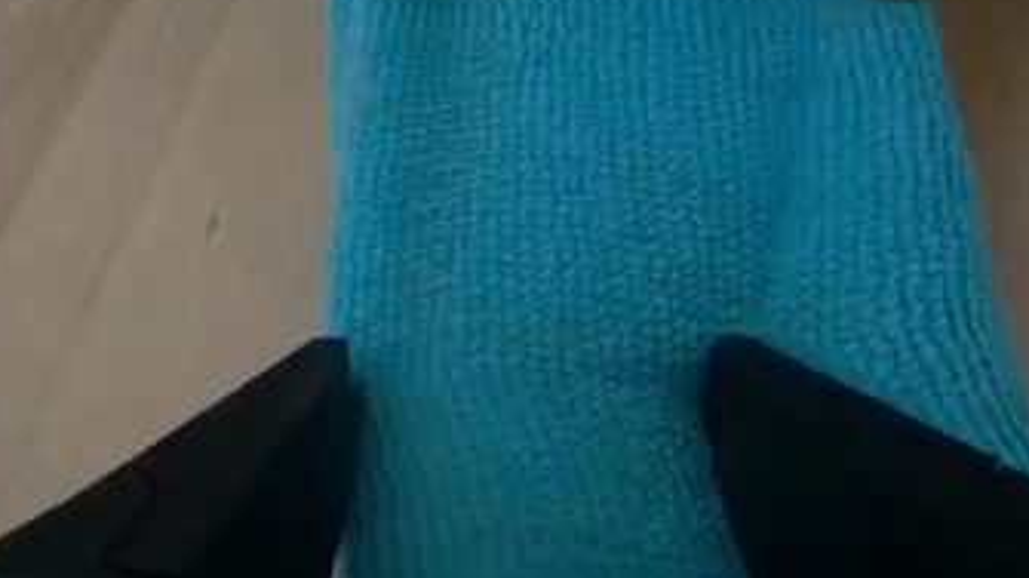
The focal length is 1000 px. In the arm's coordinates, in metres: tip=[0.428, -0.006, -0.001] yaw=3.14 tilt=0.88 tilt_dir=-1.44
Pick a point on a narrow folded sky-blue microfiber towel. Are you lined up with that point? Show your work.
Narrow folded sky-blue microfiber towel: at (652, 244)
Where the gripper would land if it went straight down: (551, 395)
Offset right in the image: about 0.012 m
Offset up in the image: about 0.017 m
Image right, in the arm's axes = (cos(yaw), sin(yaw)) = (cos(3.14), sin(3.14)) = (-1.000, 0.002)
Image up, in the arm's axes = (-sin(yaw), cos(yaw)) = (-0.002, -1.000)
Move = offset right * image right + offset up * image up = 0.012 * (-1.000, 0.002) + 0.017 * (-0.002, -1.000) = (-0.012, -0.017) m
Goal = tip + move = (0.428, -0.006) + (-0.012, -0.017) = (0.416, -0.023) m
Distance to move = sqrt((-0.012)^2 + (-0.017)^2) = 0.021 m
Lined up (within 0.02 m)? 0.021 >= 0.02, so no
